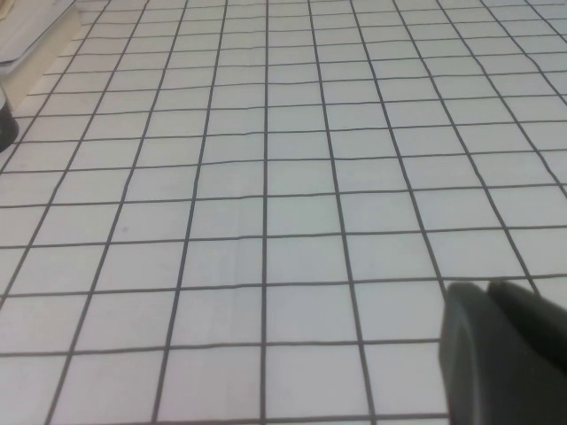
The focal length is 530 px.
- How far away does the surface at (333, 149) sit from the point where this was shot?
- 39.8 centimeters
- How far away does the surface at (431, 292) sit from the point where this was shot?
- 28.9 centimeters
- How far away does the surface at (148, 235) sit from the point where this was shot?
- 33.5 centimeters
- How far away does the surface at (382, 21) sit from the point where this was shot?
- 57.7 centimeters
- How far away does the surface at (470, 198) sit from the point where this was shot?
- 34.8 centimeters
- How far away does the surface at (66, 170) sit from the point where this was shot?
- 39.2 centimeters
